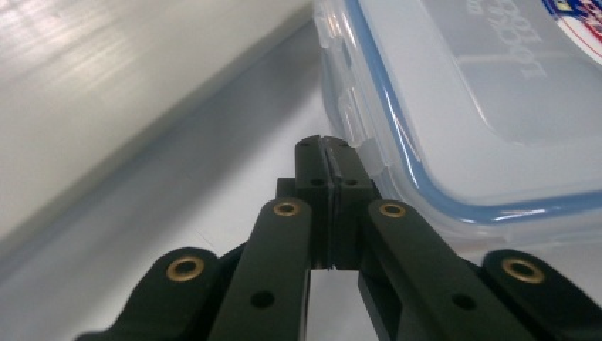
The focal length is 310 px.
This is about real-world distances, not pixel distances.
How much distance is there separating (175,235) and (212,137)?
0.051 metres

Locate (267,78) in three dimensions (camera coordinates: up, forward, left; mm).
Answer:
(52, 175, 19)

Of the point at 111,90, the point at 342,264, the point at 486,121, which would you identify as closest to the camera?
the point at 342,264

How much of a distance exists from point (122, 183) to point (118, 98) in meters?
0.041

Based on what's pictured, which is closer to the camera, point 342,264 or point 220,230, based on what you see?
point 342,264

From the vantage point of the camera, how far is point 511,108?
0.578 ft

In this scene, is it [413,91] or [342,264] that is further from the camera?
[413,91]

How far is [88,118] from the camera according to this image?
138 millimetres

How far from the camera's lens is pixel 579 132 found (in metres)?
0.171

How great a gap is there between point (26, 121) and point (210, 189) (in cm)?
8.6

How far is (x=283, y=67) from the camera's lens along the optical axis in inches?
7.10

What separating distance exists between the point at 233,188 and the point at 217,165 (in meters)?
0.014

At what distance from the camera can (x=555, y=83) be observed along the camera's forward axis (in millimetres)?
188

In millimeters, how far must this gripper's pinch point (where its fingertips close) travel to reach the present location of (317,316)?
55

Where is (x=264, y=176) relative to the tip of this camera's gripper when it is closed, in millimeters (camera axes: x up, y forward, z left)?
(-1, 35, 27)

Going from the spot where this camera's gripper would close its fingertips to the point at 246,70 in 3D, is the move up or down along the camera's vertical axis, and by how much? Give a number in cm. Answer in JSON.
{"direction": "up", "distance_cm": 5.9}

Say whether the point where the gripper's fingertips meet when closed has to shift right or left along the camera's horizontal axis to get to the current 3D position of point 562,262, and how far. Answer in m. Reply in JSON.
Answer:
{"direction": "right", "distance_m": 0.099}

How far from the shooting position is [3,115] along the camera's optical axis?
13.6cm

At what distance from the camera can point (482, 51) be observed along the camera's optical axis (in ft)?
0.646

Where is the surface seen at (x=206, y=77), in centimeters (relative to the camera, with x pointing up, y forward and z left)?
(4.6, 15.3, 4.7)

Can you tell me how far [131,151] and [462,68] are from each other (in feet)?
0.623

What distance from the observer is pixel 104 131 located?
5.31 inches

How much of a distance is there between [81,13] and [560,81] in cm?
28.6

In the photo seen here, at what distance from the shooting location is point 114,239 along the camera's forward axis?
0.419 ft

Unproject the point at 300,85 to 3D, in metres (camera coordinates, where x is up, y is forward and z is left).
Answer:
(0.048, 0.175, 0.001)

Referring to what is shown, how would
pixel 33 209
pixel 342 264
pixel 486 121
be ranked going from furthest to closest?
pixel 486 121
pixel 33 209
pixel 342 264

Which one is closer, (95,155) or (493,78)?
(95,155)
